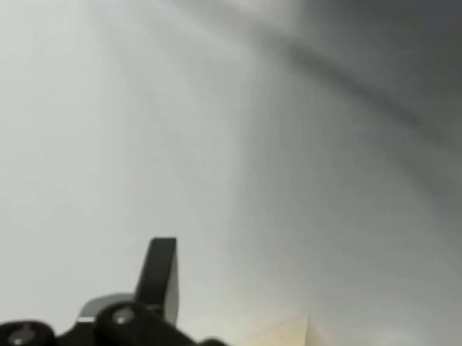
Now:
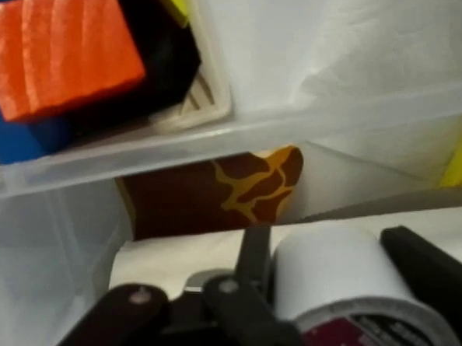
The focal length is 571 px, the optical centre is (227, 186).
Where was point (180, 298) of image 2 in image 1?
on the gripper
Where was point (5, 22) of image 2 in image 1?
out of view
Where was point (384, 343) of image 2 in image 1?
out of view
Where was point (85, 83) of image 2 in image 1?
out of view
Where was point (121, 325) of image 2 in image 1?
on the gripper
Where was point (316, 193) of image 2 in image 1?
out of view
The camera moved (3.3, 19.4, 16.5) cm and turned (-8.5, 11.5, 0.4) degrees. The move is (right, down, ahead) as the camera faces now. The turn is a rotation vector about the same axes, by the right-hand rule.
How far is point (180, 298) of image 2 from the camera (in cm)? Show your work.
In image 1: it moves with the camera, so can't triangulate
Depth by eye ≈ 12.2 cm
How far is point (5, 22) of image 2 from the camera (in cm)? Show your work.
In image 1: out of view, so can't triangulate
Depth by eye ≈ 15.1 cm
